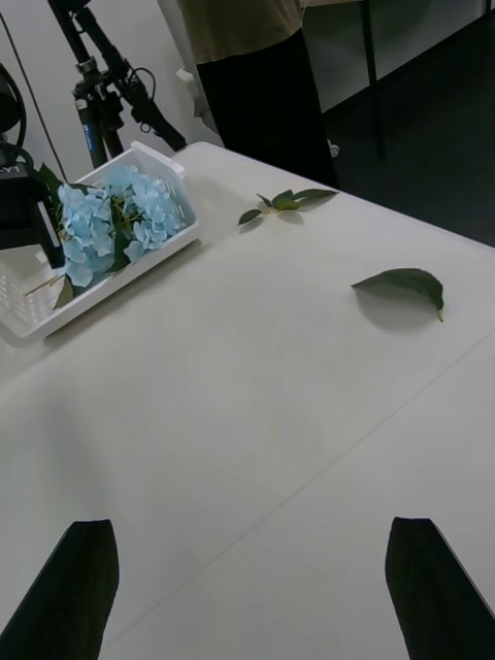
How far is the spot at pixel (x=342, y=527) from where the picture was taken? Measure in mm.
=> 315
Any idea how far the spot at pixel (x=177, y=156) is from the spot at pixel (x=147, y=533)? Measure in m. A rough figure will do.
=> 0.89
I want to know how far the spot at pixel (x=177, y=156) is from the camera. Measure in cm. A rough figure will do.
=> 100
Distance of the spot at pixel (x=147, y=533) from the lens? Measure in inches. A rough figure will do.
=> 14
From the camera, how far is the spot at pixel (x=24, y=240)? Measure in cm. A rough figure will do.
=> 33
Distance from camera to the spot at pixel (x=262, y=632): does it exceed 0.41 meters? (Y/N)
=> N.
